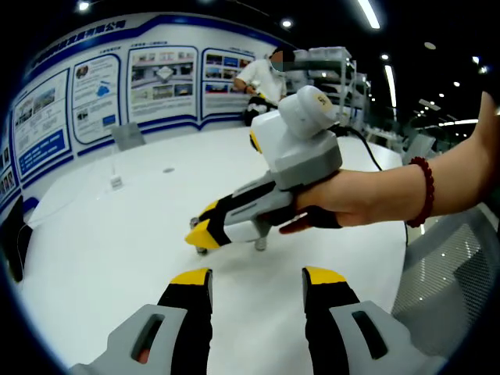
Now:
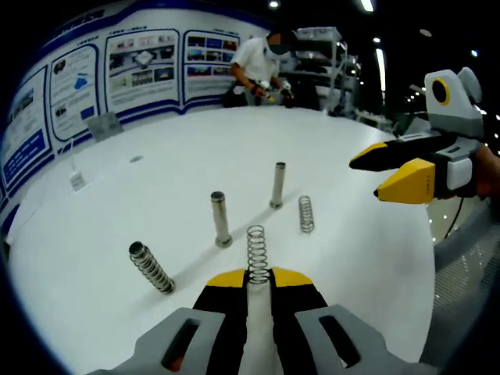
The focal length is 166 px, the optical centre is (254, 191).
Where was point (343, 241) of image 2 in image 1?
[321, 232]
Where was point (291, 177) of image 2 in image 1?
hidden
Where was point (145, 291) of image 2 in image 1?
[188, 254]
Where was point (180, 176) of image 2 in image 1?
[209, 185]
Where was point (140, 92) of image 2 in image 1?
[160, 105]
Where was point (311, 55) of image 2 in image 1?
[324, 74]
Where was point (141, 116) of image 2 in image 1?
[161, 128]
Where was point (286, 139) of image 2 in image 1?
hidden
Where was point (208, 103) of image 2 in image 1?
[225, 120]
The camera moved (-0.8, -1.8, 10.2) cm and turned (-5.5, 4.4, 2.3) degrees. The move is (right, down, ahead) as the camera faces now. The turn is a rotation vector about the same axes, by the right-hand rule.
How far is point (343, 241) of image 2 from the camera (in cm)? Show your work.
Match in image 1: (321, 232)
Lens distortion: too large to triangulate
Estimated depth ≈ 16.2 cm
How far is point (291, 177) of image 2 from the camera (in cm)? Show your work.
Match in image 1: hidden, so can't triangulate
Estimated depth ≈ 27.6 cm
